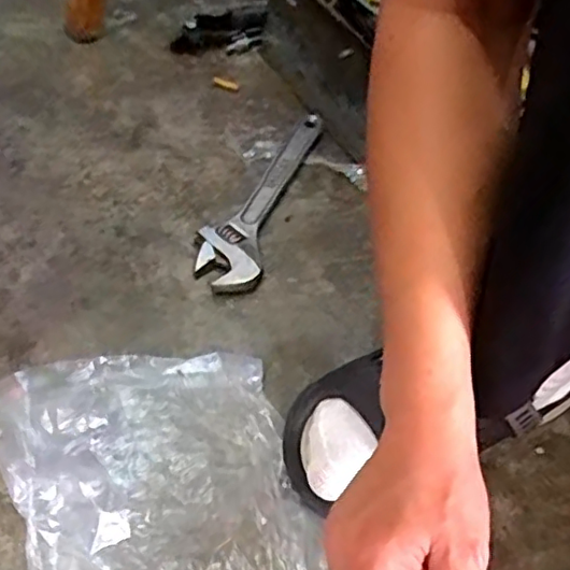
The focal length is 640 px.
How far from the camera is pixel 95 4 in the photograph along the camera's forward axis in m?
0.840

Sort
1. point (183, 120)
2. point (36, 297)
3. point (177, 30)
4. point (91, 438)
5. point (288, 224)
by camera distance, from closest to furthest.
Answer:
point (91, 438) < point (36, 297) < point (288, 224) < point (183, 120) < point (177, 30)

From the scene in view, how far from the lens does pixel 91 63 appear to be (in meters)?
0.828

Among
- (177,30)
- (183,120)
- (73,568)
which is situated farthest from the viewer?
(177,30)

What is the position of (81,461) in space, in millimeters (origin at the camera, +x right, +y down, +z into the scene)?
(-145, 125, 431)

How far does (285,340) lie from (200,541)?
0.668 feet

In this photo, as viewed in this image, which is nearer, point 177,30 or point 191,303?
point 191,303

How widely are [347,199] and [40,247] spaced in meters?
0.324

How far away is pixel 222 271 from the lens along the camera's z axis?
2.002ft

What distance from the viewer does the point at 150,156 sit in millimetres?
712

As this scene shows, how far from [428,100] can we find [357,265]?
0.300m

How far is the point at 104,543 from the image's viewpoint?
40.6cm

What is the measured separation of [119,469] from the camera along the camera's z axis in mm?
442

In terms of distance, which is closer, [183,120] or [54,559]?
[54,559]

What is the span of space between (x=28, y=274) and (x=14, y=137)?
0.685ft

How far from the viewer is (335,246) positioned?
2.188 ft

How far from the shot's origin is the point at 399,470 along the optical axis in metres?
0.338

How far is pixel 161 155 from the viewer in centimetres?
71.5

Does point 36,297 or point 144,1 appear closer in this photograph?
point 36,297

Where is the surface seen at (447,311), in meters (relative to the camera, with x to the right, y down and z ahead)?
(0.085, 0.016, 0.362)

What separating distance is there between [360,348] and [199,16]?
1.808 ft

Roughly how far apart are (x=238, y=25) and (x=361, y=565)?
776mm

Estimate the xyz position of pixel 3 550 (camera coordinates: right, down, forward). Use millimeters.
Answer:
(-192, 180, 398)
